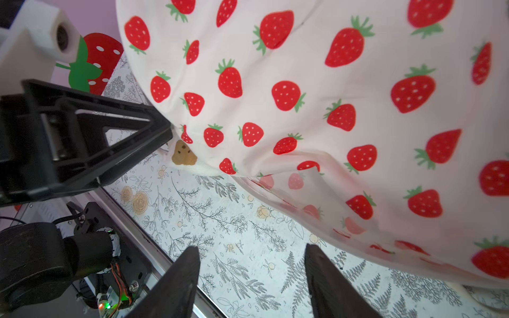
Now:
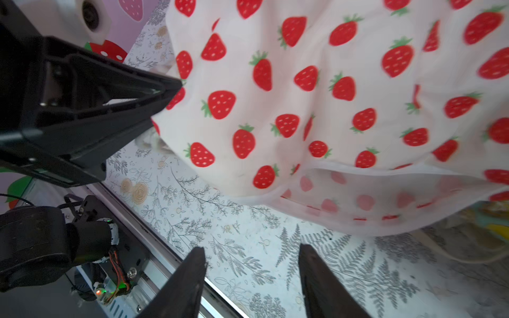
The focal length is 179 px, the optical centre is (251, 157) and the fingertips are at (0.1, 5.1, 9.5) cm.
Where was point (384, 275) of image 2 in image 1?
[399, 313]
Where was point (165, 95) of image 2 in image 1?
[153, 128]
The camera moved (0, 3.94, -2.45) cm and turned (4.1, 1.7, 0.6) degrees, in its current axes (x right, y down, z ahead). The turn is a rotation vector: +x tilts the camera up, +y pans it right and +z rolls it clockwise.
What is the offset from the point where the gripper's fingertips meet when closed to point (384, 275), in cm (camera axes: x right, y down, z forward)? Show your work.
Match in image 1: (399, 313)
Lens distortion: small
Without the rotation = (399, 313) rotated by (-4.1, -1.7, -0.6) degrees = (402, 331)
Parallax in y = 331 - 275 = 56 px
Pixels from centre = 331 - 157 = 174 px
Depth = (focal length × move down - pixels from centre × move ahead) / parallax = (179 × 3.94 - 174 × (-2.45)) / 56 = (705.26 - (-426.3)) / 56 = 1131.56 / 56 = 20.2 cm
Right of the camera ≈ 15.1 cm
Down from the camera ≈ 12.5 cm
From the fingertips = (right, down, depth) - fingertips = (15.1, 12.5, 20.2) - (0.1, 5.1, 9.5) = (15.0, 7.4, 10.7) cm
Between the fingers? no
